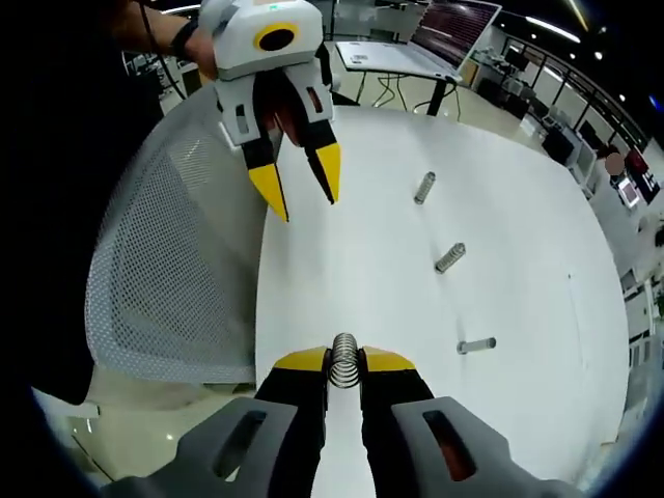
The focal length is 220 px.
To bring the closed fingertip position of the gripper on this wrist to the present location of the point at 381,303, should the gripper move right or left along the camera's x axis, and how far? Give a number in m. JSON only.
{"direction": "right", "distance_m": 0.043}

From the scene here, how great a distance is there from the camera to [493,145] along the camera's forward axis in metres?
0.454

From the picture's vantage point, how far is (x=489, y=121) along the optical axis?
89.11 inches

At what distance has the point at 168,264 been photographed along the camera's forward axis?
16.7 centimetres

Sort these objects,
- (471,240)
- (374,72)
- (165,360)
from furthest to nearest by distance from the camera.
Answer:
(374,72), (471,240), (165,360)

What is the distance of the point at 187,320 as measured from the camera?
0.160m

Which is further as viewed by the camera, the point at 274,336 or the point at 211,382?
the point at 274,336

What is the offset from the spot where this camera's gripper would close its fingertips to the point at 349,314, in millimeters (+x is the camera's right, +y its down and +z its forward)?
(6, 5, 108)

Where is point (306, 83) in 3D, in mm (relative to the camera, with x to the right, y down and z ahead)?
(-27, -135, 135)

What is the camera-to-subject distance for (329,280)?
251 mm

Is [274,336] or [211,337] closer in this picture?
[211,337]

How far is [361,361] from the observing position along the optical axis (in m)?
0.096

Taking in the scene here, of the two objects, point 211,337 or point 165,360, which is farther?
point 211,337

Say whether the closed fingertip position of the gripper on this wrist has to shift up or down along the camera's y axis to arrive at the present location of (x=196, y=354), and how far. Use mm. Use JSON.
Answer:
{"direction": "down", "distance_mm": 25}

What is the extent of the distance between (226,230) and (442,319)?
0.310m

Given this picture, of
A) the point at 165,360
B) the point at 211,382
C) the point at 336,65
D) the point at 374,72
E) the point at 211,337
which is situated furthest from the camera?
the point at 336,65

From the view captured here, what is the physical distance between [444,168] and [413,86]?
321.4 centimetres

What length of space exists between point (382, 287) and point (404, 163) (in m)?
0.238

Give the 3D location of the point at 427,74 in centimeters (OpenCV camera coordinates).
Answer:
(18.5, -37.7, 31.9)

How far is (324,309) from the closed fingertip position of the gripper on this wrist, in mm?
111

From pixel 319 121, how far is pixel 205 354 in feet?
0.723

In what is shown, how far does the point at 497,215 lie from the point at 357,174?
26.5 cm

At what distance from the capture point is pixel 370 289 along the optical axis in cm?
24.8

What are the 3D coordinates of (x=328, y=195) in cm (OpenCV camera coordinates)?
(-1.0, -4.8, 17.9)

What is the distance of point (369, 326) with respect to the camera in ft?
0.749

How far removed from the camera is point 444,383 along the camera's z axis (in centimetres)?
19.8

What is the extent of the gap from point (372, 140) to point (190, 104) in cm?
33.1
